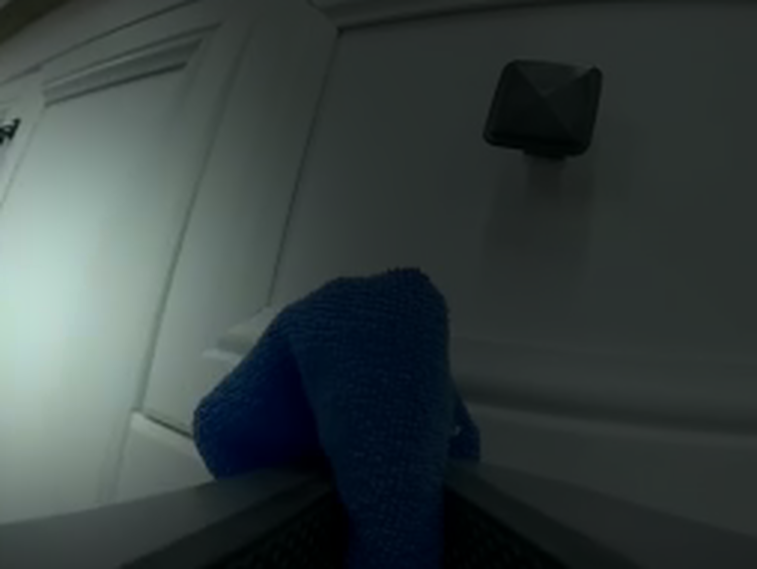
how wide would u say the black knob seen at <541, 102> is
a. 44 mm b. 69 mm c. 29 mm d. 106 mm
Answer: c
